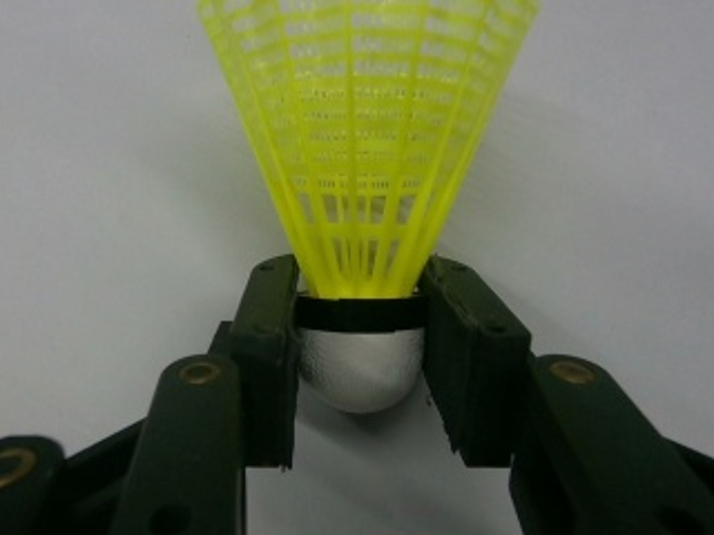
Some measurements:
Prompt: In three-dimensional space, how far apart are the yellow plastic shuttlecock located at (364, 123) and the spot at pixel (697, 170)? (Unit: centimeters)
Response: 10.9 centimeters

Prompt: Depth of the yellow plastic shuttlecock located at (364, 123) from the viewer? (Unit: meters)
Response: 0.065 meters

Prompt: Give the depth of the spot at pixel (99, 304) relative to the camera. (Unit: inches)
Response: 4.4 inches

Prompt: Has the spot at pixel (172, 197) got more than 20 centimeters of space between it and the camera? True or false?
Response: False

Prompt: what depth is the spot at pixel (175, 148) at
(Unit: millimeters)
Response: 121 millimeters

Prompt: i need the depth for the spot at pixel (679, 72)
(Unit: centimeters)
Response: 13.8 centimeters

